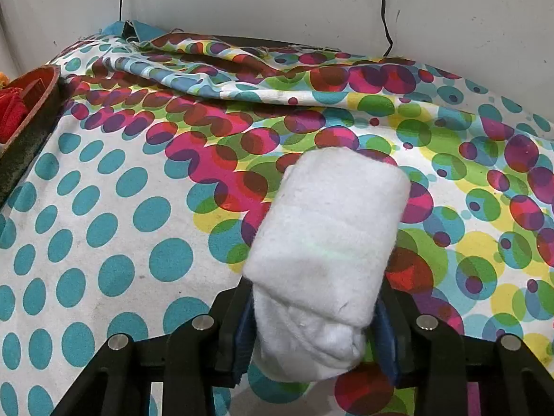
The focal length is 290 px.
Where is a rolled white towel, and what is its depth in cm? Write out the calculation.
Pixel: (329, 246)
Endpoints: (251, 247), (381, 284)
Size in pixels = √((381 - 251)² + (284 - 247)²) = 135 px
Real size ≈ 4.1 cm
Distance = focal length × real size / size in pixels = 290 × 4.1 / 135 = 8.8 cm
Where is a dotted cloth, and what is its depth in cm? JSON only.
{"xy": [125, 232], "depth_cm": 14.1}
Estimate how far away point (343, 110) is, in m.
0.193
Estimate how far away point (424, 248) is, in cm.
13.8
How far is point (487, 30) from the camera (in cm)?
19.6
